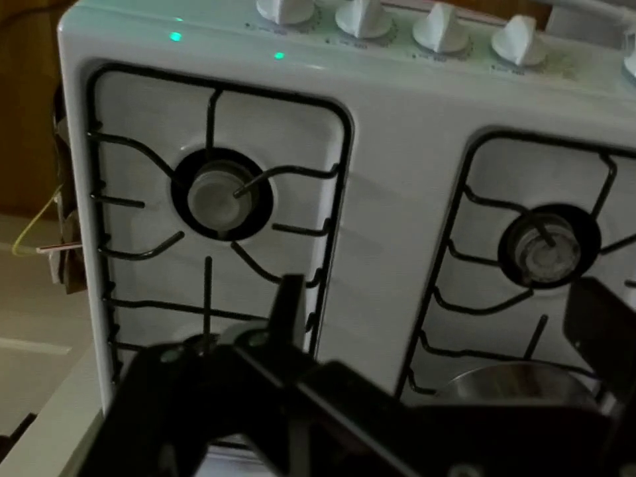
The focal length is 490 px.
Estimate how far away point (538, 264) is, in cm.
47.7
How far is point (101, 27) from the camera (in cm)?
39.0
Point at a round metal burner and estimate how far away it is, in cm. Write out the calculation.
Pixel: (542, 264)
Endpoints: (504, 271), (595, 222)
Span in the image = √((595 - 504)² + (271 - 222)²) = 103 px
True span ≈ 9.5 cm
Distance = focal length × true span / span in the image = 490 × 9.5 / 103 = 45.2 cm
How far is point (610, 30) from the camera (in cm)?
49.5
